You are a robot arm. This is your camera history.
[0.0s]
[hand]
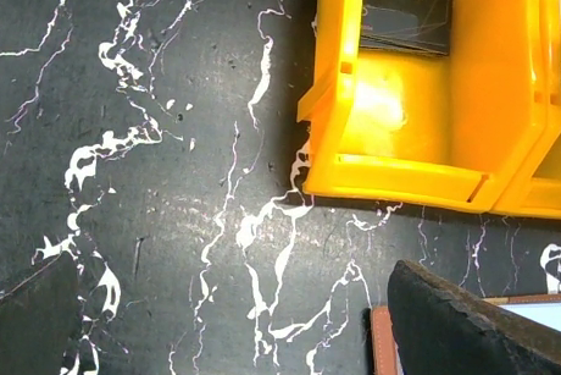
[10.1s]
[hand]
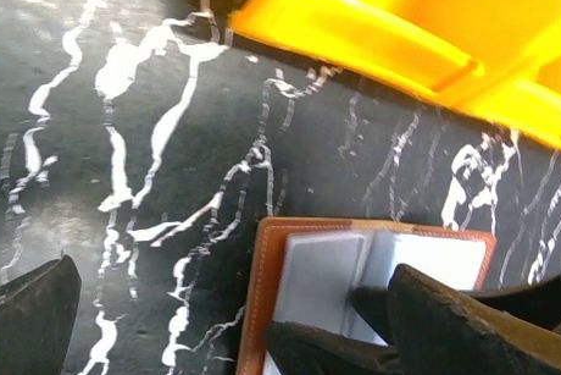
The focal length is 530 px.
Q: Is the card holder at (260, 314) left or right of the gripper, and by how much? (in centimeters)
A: For the card holder at (260, 314): 1.4 cm to the right.
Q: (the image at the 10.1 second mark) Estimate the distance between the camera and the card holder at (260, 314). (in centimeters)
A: About 25.5 cm.
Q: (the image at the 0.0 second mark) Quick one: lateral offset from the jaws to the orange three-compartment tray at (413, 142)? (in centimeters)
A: 12.0 cm to the right or so.
